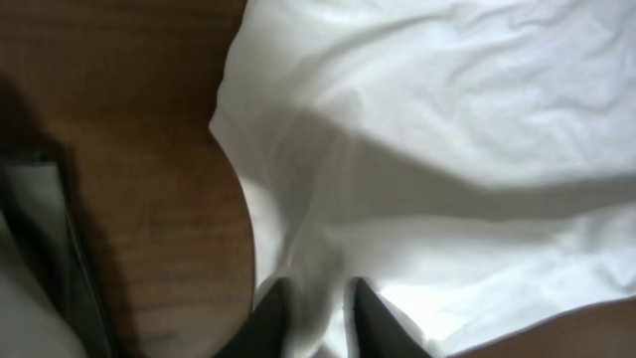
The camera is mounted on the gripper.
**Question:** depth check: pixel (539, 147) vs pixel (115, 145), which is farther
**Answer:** Pixel (539, 147)

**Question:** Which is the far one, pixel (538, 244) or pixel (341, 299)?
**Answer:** Pixel (538, 244)

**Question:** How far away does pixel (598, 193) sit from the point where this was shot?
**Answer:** 0.294 m

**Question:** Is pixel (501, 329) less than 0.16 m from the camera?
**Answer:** No

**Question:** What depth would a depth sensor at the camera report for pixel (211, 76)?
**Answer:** 0.216 m

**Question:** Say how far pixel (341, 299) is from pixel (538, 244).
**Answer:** 0.180 m

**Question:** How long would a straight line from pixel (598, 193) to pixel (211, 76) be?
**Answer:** 0.349 m

